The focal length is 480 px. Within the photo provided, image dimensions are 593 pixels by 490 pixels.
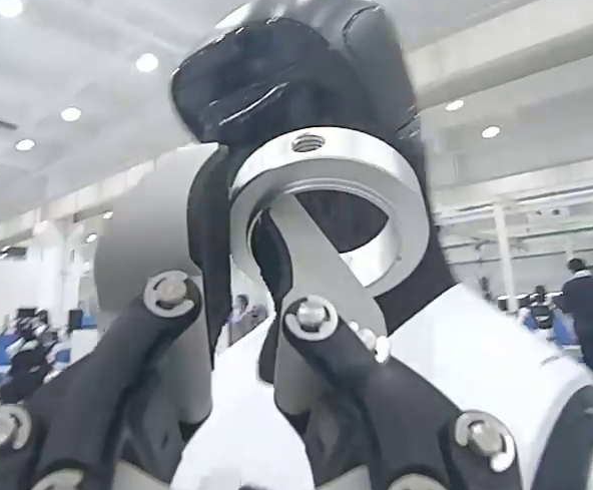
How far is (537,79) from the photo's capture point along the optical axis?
615.4 cm

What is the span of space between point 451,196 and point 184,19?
16.033ft

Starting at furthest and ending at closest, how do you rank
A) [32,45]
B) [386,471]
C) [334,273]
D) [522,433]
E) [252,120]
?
[32,45] → [252,120] → [522,433] → [334,273] → [386,471]

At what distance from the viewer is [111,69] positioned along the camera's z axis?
5644 millimetres

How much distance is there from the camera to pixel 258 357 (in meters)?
0.371

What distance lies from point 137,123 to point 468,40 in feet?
15.085

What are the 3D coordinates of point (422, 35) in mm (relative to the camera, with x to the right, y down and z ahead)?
(1546, -2552, 5792)

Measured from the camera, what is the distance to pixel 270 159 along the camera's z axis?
0.402 ft

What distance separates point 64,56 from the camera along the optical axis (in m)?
5.346

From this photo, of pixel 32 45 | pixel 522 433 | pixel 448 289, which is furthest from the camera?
pixel 32 45

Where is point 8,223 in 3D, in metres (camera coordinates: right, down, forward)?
(-4.438, -0.294, 6.923)

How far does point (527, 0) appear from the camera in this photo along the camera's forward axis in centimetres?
525.8

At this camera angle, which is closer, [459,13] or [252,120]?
[252,120]

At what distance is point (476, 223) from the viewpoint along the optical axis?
309.26 inches

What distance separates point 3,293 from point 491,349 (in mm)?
7485

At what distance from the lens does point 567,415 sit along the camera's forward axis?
0.283 m

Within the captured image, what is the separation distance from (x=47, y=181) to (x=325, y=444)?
8425mm

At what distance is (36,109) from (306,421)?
741.8cm

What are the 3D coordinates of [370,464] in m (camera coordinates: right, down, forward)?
(0.011, 0.032, 0.074)

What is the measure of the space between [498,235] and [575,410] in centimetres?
797.5

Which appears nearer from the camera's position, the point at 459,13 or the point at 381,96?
the point at 381,96

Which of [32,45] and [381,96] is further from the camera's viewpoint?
[32,45]

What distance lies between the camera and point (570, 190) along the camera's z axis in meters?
7.165
